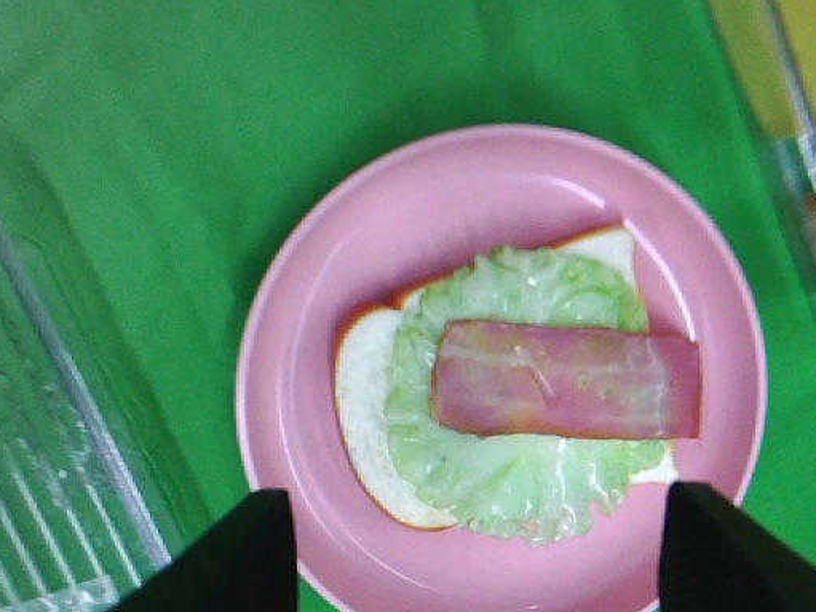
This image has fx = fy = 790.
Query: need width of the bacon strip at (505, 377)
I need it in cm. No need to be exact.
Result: 4 centimeters
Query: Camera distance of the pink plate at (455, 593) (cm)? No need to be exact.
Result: 34 centimeters
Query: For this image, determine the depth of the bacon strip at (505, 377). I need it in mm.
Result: 309 millimeters
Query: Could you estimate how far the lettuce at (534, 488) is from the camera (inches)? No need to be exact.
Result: 13 inches
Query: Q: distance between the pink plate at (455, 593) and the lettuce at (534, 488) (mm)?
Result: 59 millimeters
